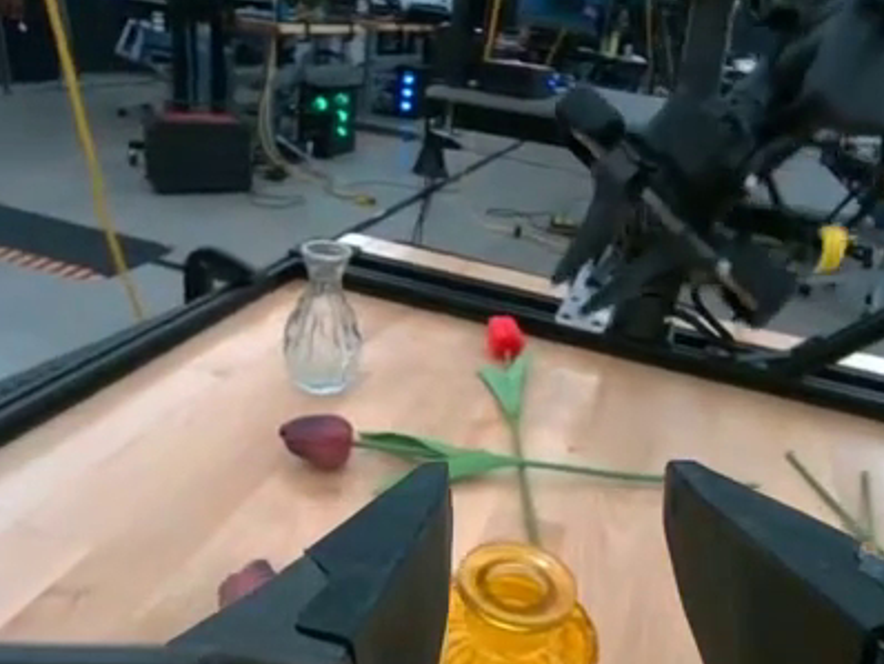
**Question:** Tell me which way, left or right, the TCP should go for the red tulip at [318, 436].
**Answer:** left

**Question:** how far in front of the tool tip is the red tulip at [318, 436], along the approach
(in cm) Number only.
**Answer:** 32.9

**Question:** Measure the gap from the fingertips to the yellow vase. (in cm) Number only.
**Answer:** 16.7

